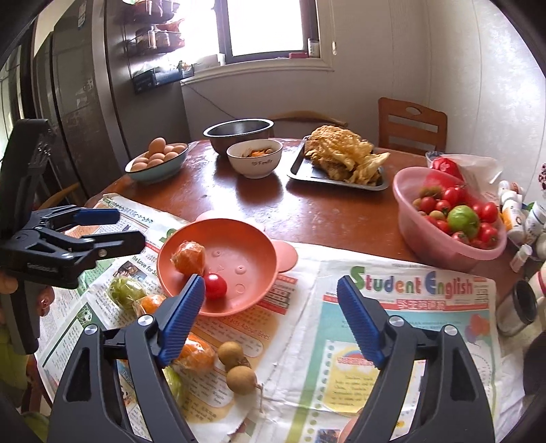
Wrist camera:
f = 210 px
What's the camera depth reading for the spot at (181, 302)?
Roughly 8.9 cm
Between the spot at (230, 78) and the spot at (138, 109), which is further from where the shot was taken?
The spot at (230, 78)
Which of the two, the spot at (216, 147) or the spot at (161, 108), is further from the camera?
The spot at (161, 108)
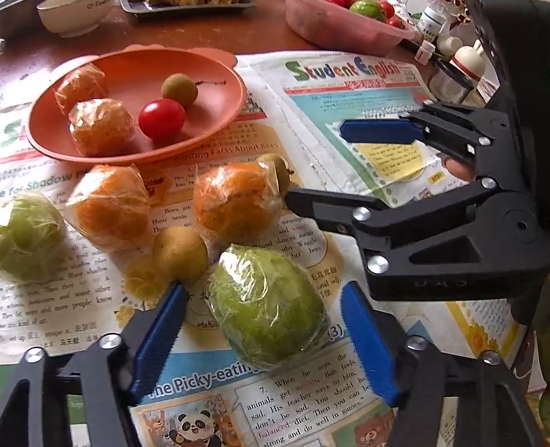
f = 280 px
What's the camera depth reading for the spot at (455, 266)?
Roughly 7.7 cm
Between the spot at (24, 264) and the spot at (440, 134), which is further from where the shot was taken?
The spot at (440, 134)
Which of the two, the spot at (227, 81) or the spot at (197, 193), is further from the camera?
The spot at (227, 81)
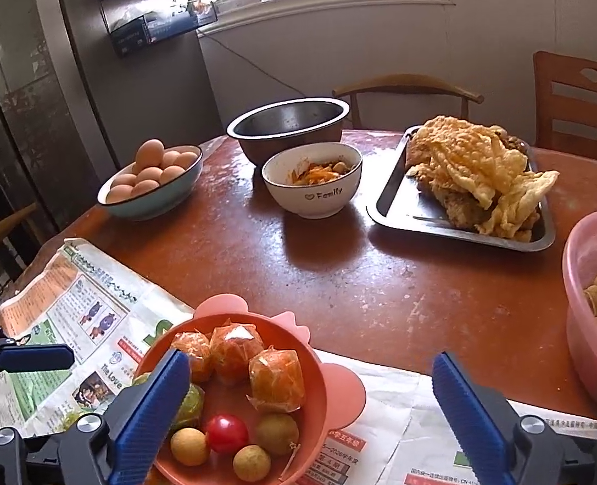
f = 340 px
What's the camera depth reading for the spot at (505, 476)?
Roughly 5.3 cm
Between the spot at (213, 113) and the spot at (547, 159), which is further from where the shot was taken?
The spot at (213, 113)
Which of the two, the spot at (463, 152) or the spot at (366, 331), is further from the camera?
The spot at (463, 152)
